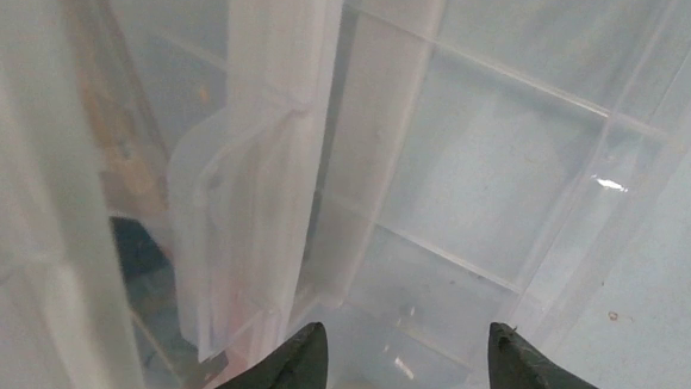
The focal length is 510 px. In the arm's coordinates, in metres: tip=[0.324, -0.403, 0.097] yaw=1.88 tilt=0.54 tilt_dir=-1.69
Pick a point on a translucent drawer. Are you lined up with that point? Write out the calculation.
Translucent drawer: at (478, 185)
Spot straight below the gripper: (502, 207)
Offset right in the picture ~ -0.010 m
Offset up in the picture ~ 0.007 m
Picture right, in the arm's axes = (cos(yaw), sin(yaw)) = (cos(1.88), sin(1.88)) = (-0.304, 0.953)
Picture up, in the arm's axes = (-sin(yaw), cos(yaw)) = (-0.953, -0.304)
Move = offset right * picture right + offset up * picture up = -0.010 * (-0.304, 0.953) + 0.007 * (-0.953, -0.304) = (-0.004, -0.012) m
Goal = tip + move = (0.324, -0.403) + (-0.004, -0.012) = (0.320, -0.415) m
Distance to move = sqrt((-0.004)**2 + (-0.012)**2) = 0.013 m
Lined up (within 0.02 m)? 0.013 < 0.02, so yes
